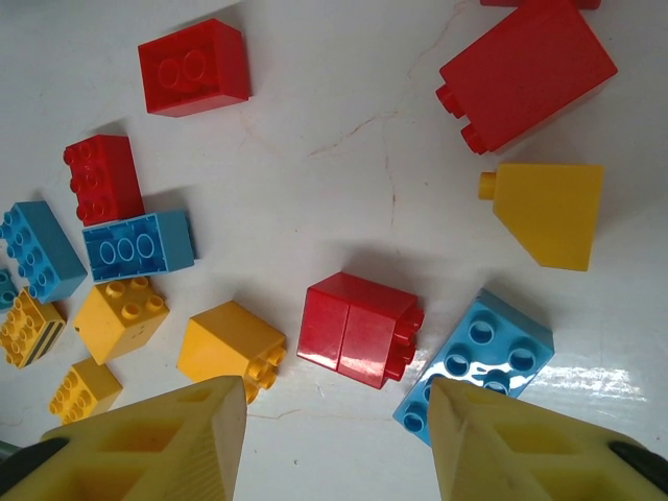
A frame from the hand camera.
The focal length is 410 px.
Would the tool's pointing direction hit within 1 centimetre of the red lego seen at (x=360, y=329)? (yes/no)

no

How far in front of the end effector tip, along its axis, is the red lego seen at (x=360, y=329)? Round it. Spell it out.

six centimetres

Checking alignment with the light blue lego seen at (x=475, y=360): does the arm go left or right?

right

